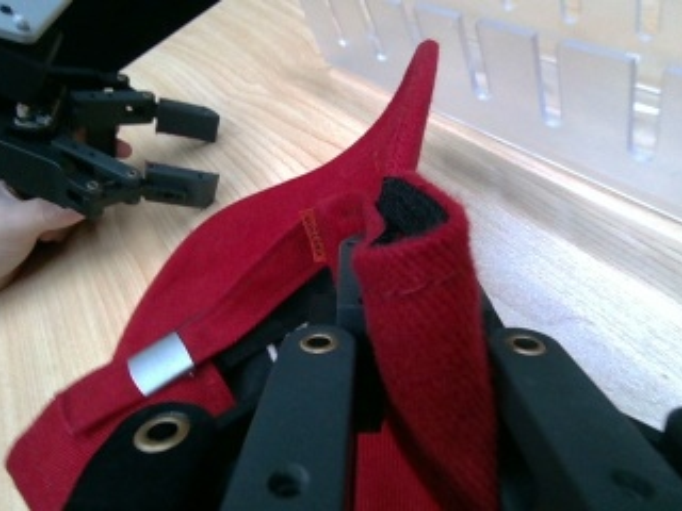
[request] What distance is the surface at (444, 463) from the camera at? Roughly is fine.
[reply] Roughly 7 cm.
